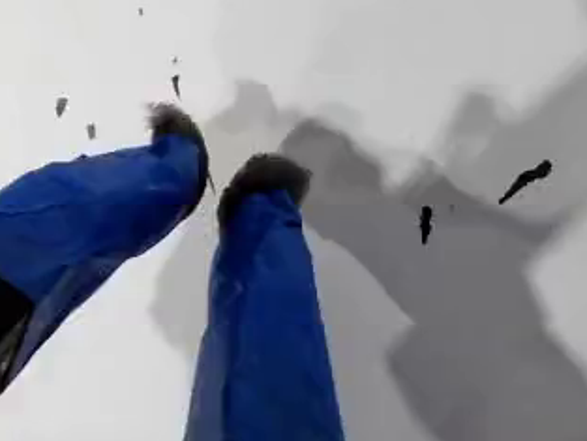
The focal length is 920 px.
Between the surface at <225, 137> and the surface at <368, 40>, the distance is 3 centimetres.
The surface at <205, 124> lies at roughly 16 centimetres from the camera.
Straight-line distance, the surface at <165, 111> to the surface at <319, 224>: 3 centimetres.
